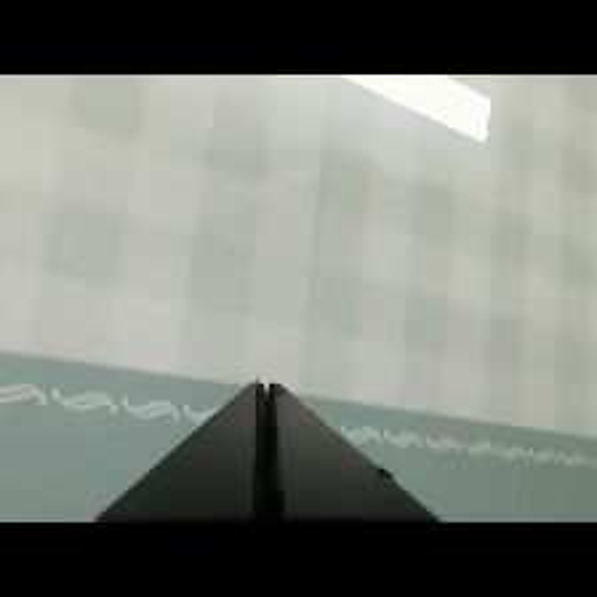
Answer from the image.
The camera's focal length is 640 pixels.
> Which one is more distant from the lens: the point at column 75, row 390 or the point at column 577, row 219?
The point at column 577, row 219
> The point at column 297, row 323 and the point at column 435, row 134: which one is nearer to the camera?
The point at column 297, row 323
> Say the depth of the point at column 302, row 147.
40.2 centimetres
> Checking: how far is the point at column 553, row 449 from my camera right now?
48.7 centimetres
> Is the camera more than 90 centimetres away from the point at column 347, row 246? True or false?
False
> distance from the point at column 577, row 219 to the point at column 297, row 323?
29.3 centimetres
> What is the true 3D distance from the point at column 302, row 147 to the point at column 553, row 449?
29.7 centimetres
